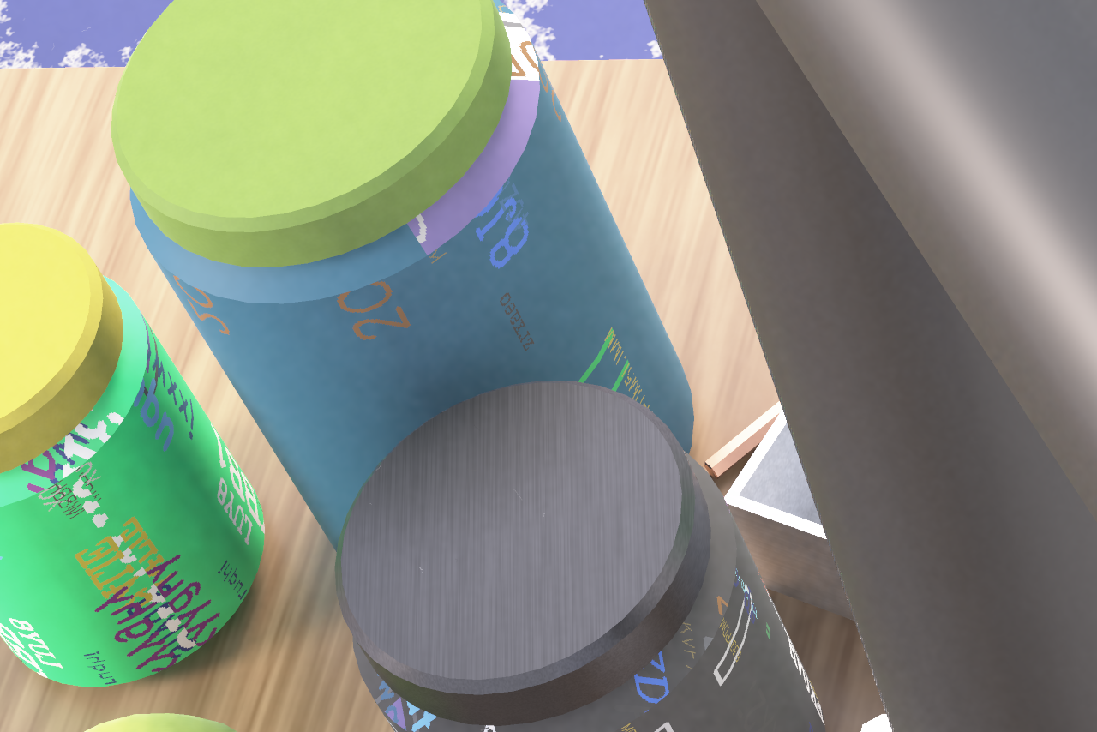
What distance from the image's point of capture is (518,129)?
28.40 inches

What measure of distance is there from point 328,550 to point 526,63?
0.489ft

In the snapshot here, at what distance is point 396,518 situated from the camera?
0.703 meters

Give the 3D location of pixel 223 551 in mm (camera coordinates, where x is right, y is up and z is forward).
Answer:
(-72, -41, 810)

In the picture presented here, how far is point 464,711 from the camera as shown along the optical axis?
2.232 feet

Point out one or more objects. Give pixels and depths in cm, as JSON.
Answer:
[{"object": "jar", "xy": [560, 579], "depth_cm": 68.2}]

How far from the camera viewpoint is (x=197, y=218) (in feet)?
2.326

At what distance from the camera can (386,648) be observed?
68.5 centimetres

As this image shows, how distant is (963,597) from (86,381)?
0.959 feet

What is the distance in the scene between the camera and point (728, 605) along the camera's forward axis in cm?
69.1

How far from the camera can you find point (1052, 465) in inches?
19.69

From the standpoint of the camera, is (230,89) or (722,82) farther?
(230,89)

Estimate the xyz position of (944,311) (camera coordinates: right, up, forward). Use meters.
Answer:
(0.052, 0.007, 0.479)

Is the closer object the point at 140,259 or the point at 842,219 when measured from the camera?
the point at 842,219

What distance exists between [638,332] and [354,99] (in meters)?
0.096

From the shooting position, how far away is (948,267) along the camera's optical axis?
0.374 meters

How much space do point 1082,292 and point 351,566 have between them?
361 millimetres

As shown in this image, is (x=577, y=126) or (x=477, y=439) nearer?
(x=477, y=439)
